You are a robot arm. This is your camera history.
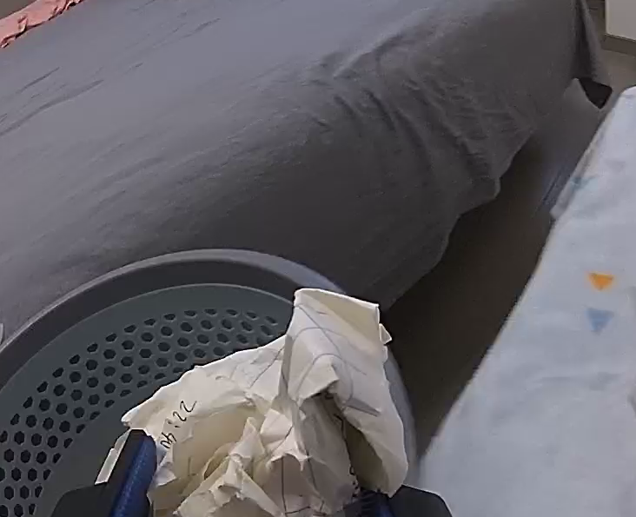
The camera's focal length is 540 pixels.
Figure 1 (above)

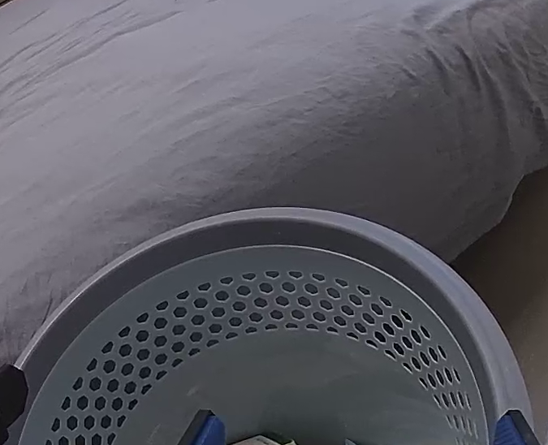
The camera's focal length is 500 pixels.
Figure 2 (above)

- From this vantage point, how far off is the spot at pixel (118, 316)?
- 29.2 cm
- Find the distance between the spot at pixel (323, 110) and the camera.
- 38.2 cm
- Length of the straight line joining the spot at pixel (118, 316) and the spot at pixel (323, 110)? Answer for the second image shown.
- 21.4 cm
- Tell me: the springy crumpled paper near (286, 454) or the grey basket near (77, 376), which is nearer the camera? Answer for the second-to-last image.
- The springy crumpled paper
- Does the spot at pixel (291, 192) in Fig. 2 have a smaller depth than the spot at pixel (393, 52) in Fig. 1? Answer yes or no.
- Yes
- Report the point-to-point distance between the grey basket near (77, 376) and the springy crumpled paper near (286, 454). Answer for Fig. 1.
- 28.0 cm
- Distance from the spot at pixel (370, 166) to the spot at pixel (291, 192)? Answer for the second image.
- 8.2 cm
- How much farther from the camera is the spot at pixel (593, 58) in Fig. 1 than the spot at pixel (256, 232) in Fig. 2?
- 66.3 cm
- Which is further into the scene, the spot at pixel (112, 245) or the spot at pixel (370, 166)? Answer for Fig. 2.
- The spot at pixel (370, 166)
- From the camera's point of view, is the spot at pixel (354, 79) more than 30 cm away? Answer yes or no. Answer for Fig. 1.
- Yes
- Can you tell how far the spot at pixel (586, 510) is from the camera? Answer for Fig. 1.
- 17.7 cm
